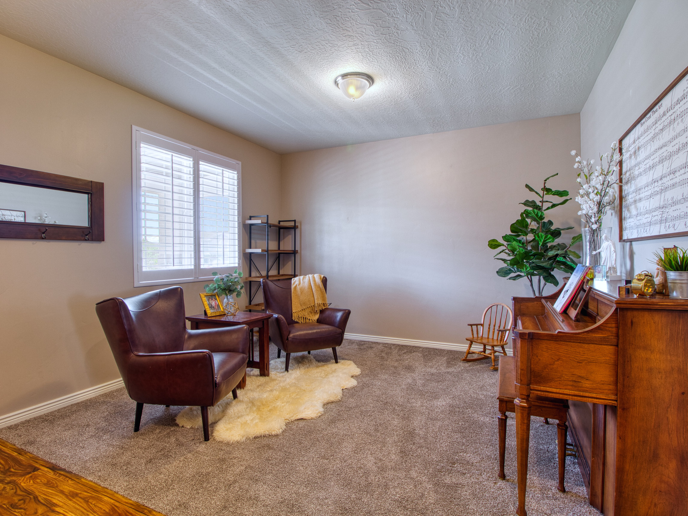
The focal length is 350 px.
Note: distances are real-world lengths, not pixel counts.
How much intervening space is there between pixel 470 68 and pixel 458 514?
125 inches

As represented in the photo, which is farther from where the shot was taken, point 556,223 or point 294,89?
point 556,223

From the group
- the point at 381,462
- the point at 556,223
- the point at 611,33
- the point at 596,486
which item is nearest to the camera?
the point at 596,486

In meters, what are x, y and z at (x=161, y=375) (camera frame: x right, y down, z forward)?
(-1.21, 0.78, 2.32)

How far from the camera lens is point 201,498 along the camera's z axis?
1789 mm

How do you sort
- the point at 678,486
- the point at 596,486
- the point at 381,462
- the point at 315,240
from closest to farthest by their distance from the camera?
1. the point at 678,486
2. the point at 596,486
3. the point at 381,462
4. the point at 315,240

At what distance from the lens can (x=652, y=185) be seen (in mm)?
1922

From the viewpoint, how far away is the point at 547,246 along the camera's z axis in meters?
3.50

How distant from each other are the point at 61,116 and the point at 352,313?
155 inches

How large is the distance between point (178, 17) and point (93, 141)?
145cm

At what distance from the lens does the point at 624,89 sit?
2.44 m

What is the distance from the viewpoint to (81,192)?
3005 millimetres

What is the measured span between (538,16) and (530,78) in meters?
0.91

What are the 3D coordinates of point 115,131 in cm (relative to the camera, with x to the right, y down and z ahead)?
(-213, -118, 326)

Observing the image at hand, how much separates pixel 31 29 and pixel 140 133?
1.08 meters

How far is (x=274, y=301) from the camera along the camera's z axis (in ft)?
13.5

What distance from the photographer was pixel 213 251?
4335 mm

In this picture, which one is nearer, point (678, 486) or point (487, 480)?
point (678, 486)

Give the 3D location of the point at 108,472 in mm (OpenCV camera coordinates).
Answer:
(-1345, 1227, 2002)

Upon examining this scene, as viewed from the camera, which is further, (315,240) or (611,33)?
(315,240)

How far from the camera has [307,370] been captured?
3.68 m

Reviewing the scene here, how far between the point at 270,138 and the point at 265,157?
0.55m

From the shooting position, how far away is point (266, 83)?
10.8ft
